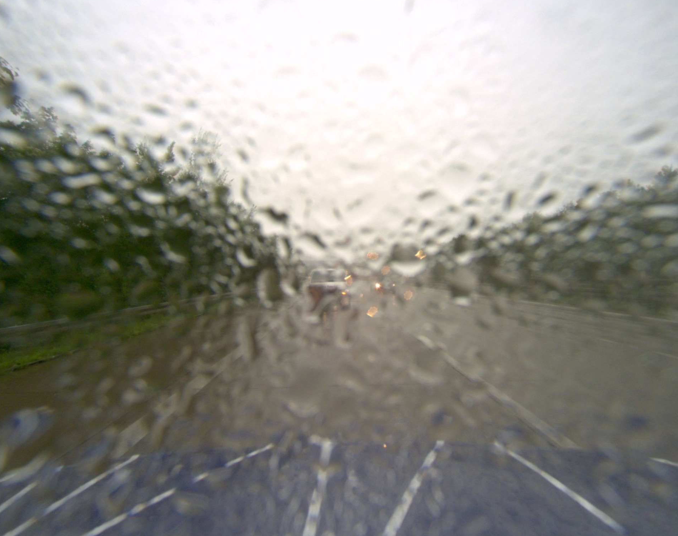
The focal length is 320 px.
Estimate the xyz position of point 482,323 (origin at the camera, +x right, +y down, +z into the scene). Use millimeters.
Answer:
(4273, 1666, 9759)

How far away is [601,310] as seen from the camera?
38.6 feet

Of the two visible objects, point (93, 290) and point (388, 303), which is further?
point (388, 303)

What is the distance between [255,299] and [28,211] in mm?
13870

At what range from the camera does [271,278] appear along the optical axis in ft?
170

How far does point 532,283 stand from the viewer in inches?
770

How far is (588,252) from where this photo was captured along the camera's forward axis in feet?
151

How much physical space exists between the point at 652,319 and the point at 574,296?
5.42m

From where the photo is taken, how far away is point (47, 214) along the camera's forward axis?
11.7 meters

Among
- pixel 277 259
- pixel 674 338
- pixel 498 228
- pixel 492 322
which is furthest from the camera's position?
pixel 498 228

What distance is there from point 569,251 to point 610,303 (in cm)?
4572

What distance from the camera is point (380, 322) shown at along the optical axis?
35.3 ft

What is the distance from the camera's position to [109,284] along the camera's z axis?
1348cm

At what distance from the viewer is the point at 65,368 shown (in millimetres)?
6211

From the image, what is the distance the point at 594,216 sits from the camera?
49.9m

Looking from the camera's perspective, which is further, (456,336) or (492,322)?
(492,322)

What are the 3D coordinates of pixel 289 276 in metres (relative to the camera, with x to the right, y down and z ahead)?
(-11.98, 2.13, 76.18)

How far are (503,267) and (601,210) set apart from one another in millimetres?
22364

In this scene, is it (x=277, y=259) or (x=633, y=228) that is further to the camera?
(x=277, y=259)

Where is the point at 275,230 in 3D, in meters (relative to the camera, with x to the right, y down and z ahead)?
(-8.55, -4.87, 43.07)

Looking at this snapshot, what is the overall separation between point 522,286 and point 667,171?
3979 centimetres

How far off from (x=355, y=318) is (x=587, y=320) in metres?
7.03

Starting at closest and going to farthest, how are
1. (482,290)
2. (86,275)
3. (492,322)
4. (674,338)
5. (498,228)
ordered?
(674,338) < (492,322) < (86,275) < (482,290) < (498,228)
